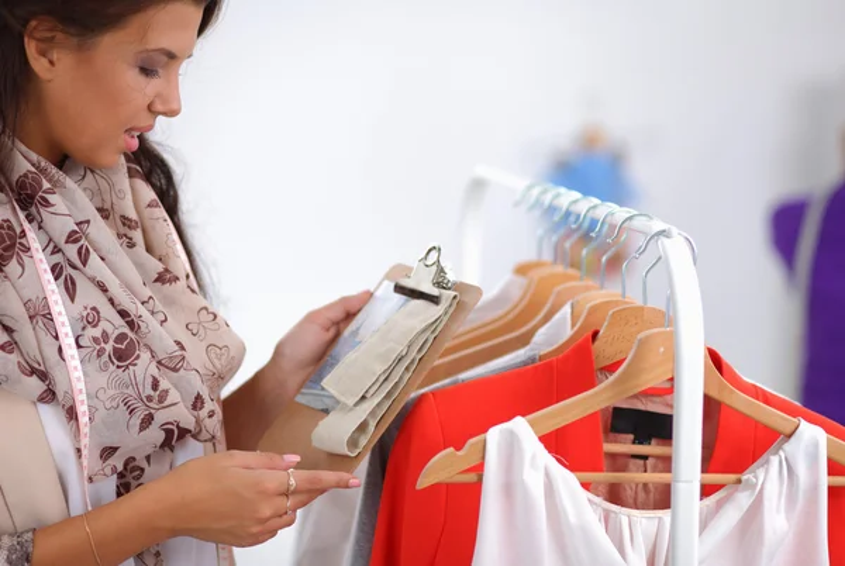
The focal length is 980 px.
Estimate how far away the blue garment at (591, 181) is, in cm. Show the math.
Edge pixels: (549, 170), (636, 195)
Real size ~ 29.6 cm
Size in pixels = sqrt((636 - 549)**2 + (195 - 170)**2) = 91 px
Depth = focal length * real size / size in pixels = 980 * 29.6 / 91 = 318.8 cm
